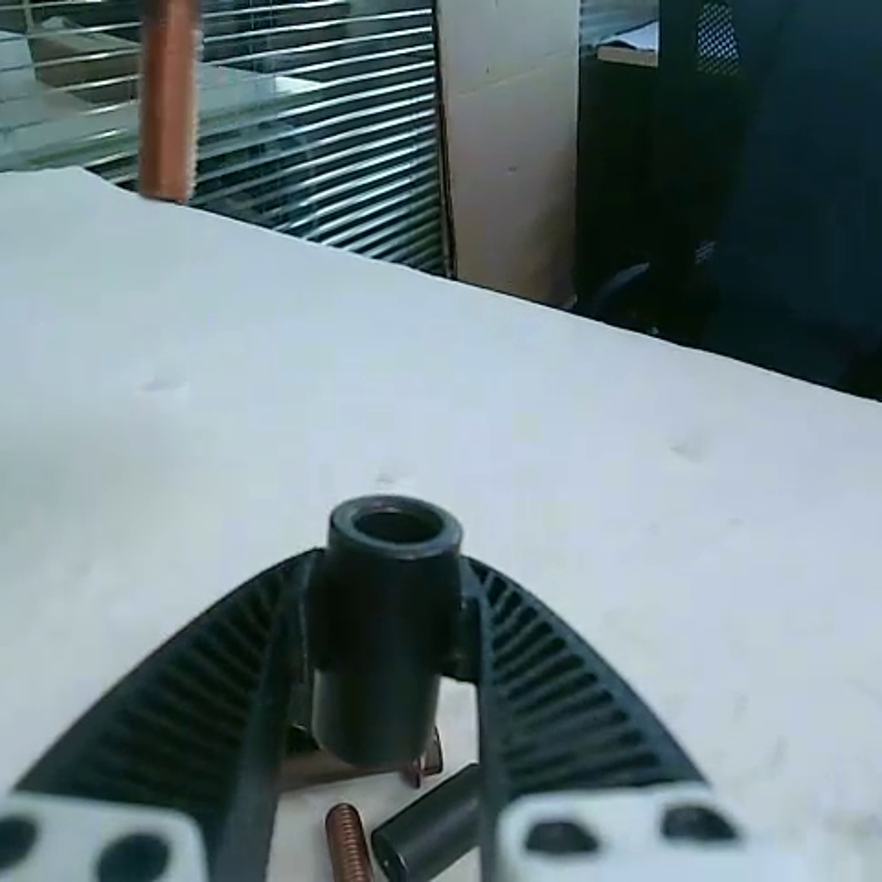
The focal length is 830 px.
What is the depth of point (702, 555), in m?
0.31
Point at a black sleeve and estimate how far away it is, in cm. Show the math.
Pixel: (392, 634)
Edge pixels: (367, 766), (399, 496)
Size in pixels = sqrt((399 - 367)^2 + (766 - 496)^2) = 272 px
Actual size: about 4.3 cm
Distance from the camera = focal length * actual size / size in pixels = 830 * 4.3 / 272 = 13.1 cm
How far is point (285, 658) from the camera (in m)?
0.11
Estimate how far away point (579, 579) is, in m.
0.30
